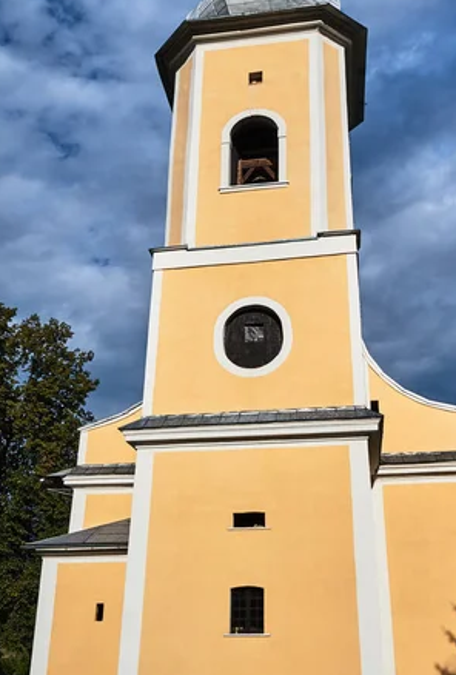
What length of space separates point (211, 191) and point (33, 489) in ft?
34.9

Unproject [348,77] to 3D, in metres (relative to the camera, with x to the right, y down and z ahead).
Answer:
(2.37, -5.08, 15.11)

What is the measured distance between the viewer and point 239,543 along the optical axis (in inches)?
405

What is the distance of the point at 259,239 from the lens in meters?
12.3

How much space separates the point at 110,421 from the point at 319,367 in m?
5.39

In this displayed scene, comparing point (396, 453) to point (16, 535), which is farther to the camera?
point (16, 535)

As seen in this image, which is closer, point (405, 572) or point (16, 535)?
point (405, 572)

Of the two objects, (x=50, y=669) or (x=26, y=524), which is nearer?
(x=50, y=669)

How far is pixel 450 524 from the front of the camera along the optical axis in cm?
1251

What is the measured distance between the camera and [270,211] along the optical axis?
12.4 metres

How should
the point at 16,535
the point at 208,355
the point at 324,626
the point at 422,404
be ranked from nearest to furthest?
the point at 324,626
the point at 208,355
the point at 422,404
the point at 16,535

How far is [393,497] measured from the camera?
12.9 m

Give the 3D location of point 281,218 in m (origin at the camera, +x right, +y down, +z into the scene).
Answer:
(0.84, -1.88, 12.31)

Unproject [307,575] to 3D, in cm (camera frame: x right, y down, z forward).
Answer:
(99, 296, 993)

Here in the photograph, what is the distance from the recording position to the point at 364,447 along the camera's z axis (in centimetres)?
1031

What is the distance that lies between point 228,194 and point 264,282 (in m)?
1.75

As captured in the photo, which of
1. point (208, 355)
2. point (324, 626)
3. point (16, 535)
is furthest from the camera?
point (16, 535)

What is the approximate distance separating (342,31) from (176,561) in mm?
9508

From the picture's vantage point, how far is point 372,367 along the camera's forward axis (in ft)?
47.0

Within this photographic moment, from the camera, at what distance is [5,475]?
21.0 metres

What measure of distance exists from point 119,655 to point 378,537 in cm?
443

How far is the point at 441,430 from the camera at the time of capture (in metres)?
13.5

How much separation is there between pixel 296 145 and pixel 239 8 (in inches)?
135
